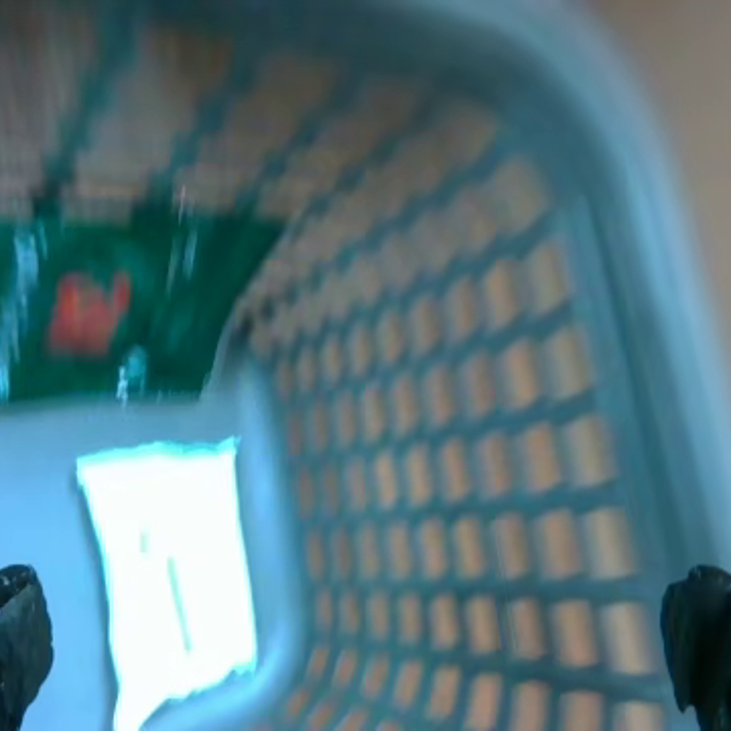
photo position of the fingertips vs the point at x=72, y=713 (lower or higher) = higher
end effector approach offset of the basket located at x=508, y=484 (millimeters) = 158
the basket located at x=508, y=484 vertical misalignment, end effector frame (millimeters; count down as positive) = 95
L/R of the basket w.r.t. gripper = right
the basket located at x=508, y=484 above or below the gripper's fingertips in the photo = above
